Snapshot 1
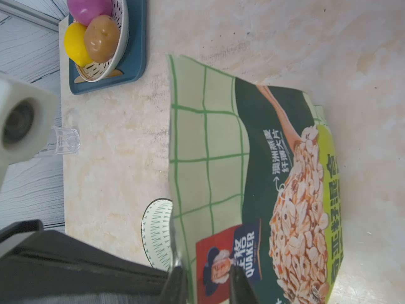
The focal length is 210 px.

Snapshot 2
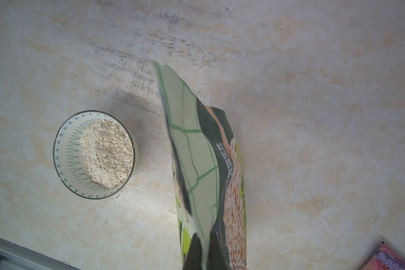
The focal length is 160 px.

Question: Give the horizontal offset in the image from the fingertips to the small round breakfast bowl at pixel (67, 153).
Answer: Left: 204 millimetres.

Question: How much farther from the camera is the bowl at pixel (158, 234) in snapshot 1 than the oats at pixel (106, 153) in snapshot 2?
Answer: 126 millimetres.

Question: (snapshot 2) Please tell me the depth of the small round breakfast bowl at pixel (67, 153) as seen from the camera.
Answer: Approx. 224 millimetres.

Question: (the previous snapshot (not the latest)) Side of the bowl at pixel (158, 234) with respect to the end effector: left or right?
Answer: Left.

